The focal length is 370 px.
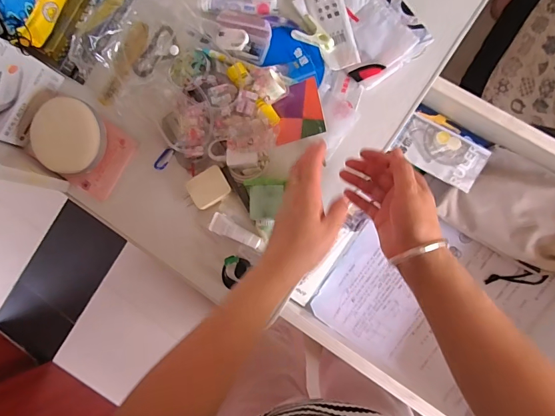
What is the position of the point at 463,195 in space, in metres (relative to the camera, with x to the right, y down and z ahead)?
(0.285, -0.017, 0.599)

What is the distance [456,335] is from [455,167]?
323mm

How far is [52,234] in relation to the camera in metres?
1.433

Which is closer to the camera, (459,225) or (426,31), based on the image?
(426,31)

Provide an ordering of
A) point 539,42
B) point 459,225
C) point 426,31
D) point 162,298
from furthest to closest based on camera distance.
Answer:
1. point 162,298
2. point 539,42
3. point 459,225
4. point 426,31

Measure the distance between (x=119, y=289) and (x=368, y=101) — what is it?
114.9 cm

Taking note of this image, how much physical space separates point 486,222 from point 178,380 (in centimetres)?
50.2

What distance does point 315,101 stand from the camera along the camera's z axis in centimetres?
51.1

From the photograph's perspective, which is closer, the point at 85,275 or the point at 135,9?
the point at 135,9

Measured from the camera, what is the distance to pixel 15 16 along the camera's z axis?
0.469m

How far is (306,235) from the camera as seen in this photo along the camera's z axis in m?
0.354

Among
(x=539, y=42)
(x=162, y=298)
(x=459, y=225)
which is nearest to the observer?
(x=459, y=225)

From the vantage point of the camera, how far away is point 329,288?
2.115 ft

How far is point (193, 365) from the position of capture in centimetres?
33.1

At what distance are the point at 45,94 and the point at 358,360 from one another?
62.0 cm

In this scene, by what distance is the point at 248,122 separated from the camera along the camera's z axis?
1.653ft

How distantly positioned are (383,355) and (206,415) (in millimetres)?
386

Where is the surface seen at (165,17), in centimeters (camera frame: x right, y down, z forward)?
(-16.9, -28.3, 56.1)

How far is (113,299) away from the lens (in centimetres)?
132.0

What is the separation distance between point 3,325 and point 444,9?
170.9 centimetres

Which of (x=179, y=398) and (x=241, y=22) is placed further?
(x=241, y=22)

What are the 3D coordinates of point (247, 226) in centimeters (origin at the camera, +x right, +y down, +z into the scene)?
(-4.4, 2.7, 53.4)

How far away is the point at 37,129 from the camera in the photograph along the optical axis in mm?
508
